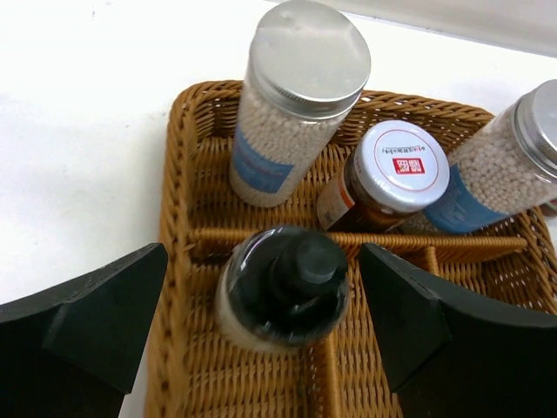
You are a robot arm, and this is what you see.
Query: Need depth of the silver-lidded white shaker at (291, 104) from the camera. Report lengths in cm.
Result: approx. 15.4 centimetres
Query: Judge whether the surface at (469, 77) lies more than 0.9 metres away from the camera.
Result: nope
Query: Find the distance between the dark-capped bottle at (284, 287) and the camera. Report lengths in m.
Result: approx. 0.136 metres
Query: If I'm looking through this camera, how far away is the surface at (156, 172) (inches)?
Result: approx. 11.3 inches
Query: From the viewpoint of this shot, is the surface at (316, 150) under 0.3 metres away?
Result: yep
